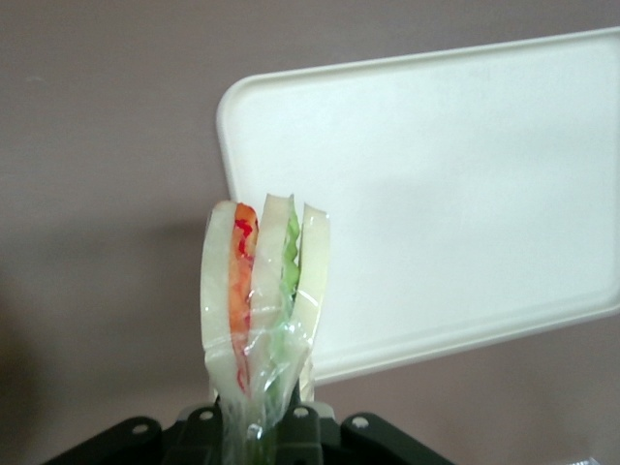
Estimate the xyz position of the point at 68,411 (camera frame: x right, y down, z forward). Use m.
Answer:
(-0.211, 0.151, 0.323)

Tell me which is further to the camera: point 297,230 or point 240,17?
point 240,17

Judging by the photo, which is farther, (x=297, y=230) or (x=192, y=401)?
(x=192, y=401)

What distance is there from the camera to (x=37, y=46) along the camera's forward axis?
271 millimetres

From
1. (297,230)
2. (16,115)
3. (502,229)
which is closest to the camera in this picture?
(297,230)

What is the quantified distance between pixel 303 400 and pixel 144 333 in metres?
0.237

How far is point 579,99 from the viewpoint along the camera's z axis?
341 mm

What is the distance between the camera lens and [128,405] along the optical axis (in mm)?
330

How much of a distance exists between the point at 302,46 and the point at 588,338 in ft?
1.326

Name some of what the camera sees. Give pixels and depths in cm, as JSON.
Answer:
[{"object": "cream tray", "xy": [436, 193], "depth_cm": 33.6}, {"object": "sandwich", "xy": [261, 291], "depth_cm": 13.9}]

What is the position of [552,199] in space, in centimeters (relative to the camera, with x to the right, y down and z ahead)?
(22.8, -3.6, 35.5)

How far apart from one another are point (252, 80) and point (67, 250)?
20.0cm

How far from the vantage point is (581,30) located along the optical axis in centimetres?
33.0

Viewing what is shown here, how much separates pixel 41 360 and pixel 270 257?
28.4cm

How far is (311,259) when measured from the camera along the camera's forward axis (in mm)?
153

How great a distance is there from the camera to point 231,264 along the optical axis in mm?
145

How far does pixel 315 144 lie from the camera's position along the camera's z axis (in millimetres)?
312

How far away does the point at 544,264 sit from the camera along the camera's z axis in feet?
1.203
